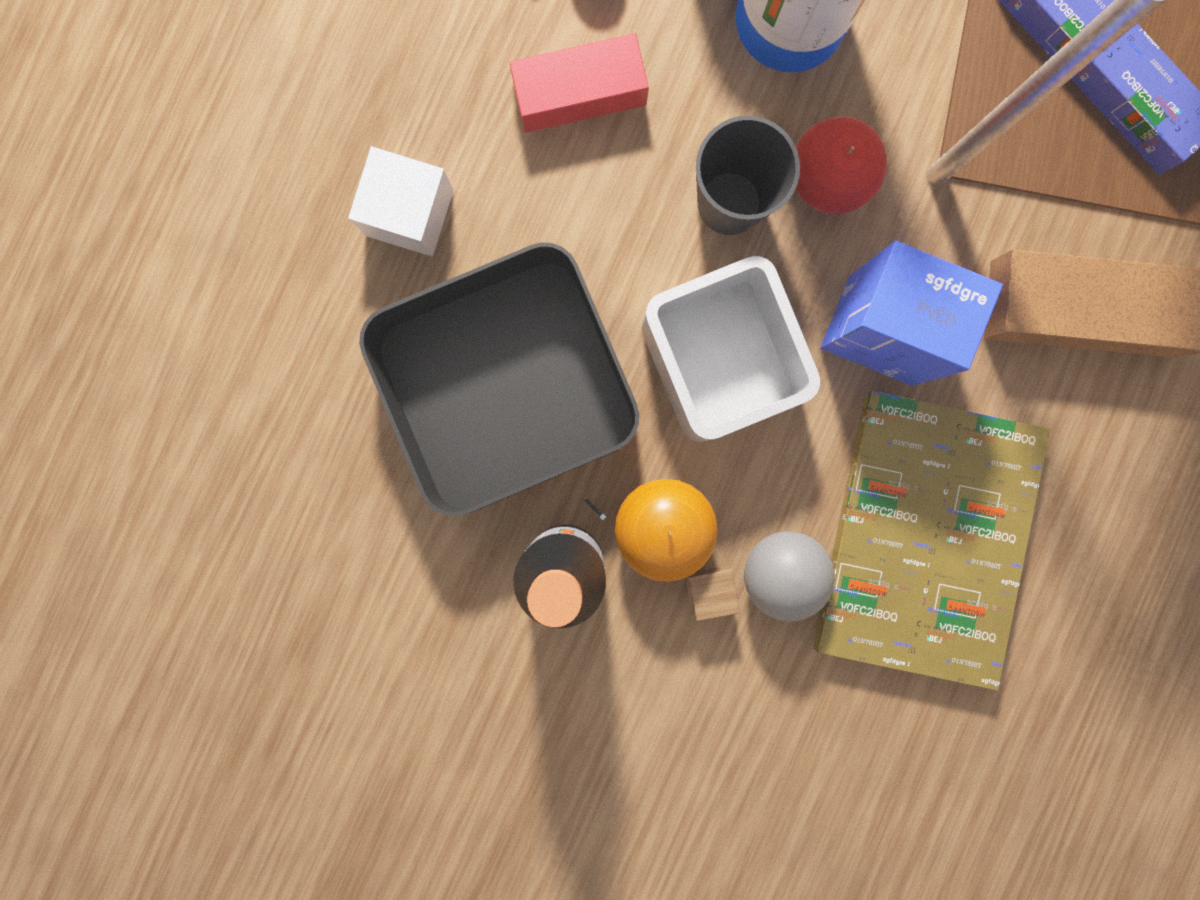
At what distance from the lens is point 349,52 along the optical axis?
80.3 cm

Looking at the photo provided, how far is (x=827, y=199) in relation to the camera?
2.479 ft

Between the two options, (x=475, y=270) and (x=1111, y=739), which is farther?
(x=1111, y=739)

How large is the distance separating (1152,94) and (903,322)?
0.295m

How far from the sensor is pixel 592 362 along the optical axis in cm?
79.6

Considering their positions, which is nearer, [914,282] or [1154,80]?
[914,282]

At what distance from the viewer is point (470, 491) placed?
79.3cm

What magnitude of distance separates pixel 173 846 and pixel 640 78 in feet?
2.258

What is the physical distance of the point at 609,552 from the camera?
31.35 inches

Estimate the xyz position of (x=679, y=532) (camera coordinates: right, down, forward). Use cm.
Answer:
(5.7, 5.9, 72.7)

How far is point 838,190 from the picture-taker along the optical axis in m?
0.747

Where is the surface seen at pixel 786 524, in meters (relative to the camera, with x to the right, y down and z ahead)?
(0.146, 0.058, 0.798)

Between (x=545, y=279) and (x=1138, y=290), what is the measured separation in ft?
1.463

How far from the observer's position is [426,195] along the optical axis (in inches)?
29.36

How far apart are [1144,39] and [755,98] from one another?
0.291 meters

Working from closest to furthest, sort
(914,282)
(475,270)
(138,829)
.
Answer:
(914,282), (475,270), (138,829)

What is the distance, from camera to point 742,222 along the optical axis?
2.382ft

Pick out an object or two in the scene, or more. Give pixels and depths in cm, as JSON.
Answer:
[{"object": "bin", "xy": [499, 379], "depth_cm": 79.6}, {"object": "box", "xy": [911, 315], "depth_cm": 67.8}]
